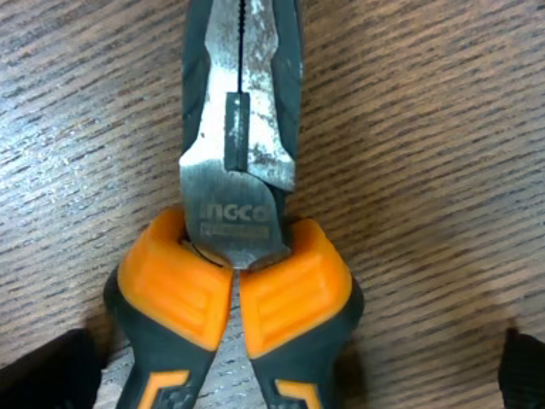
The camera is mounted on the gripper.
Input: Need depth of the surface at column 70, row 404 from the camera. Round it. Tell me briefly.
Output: Around 9 cm.
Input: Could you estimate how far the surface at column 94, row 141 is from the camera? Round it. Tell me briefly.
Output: 8 cm or so.
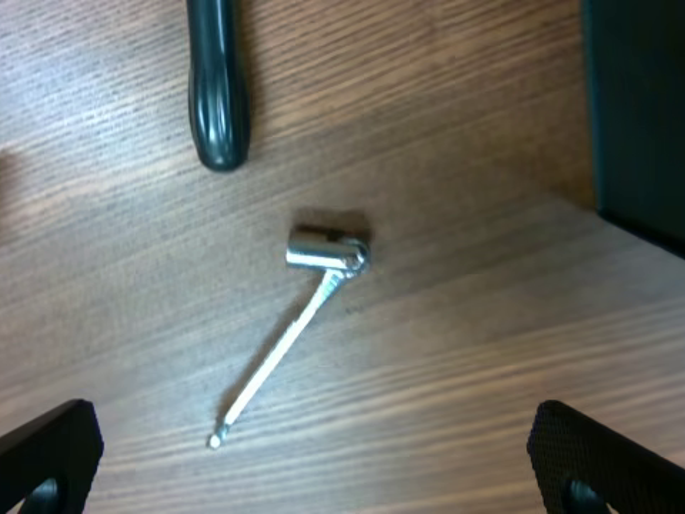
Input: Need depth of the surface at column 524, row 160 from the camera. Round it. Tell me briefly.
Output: Around 19 cm.
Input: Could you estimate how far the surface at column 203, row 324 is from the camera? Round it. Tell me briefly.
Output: 21 cm or so.
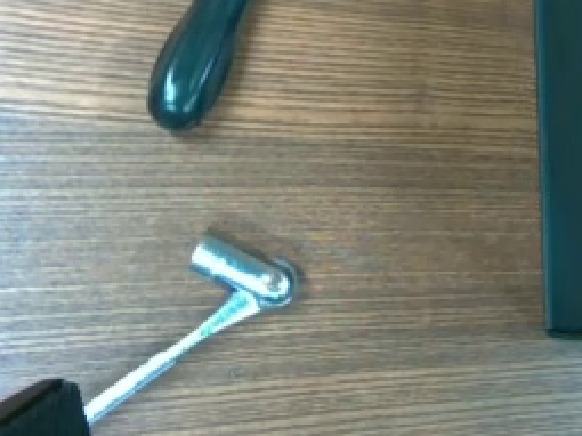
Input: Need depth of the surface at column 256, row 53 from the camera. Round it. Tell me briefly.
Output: Around 27 cm.
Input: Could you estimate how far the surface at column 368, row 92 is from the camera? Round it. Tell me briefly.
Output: 27 cm or so.
